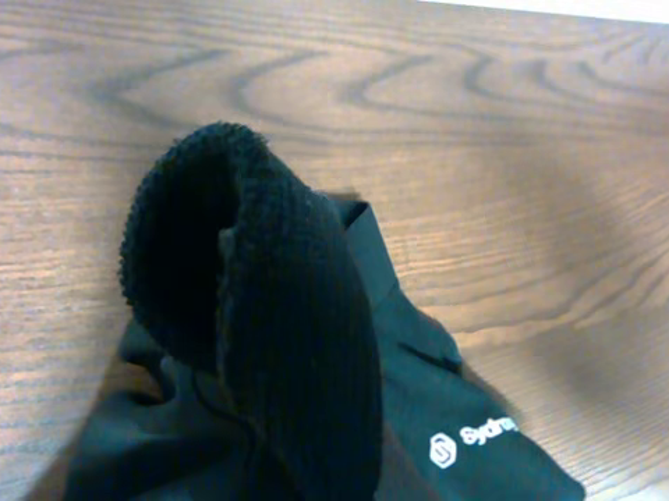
The spot at x=644, y=105 — depth? A rough figure will do. Answer: 55cm.
Looking at this photo, is the spot at x=417, y=206 or the spot at x=50, y=46 farther from where the picture was taken? Answer: The spot at x=417, y=206.
How far away does the spot at x=350, y=137 sit from the point where this was shot? A rough figure will do. Answer: 39cm.
Looking at this photo, what's the depth of the spot at x=148, y=39? A rough figure will do. Answer: 35cm.
depth from camera for the spot at x=597, y=164
A rough figure will do. Answer: 50cm.
What is the distance between the camera and the spot at x=613, y=227? A rough figure will do. Answer: 49cm.
Straight-line distance, the spot at x=644, y=105 to the spot at x=148, y=39? A rough figure will do. Answer: 56cm.
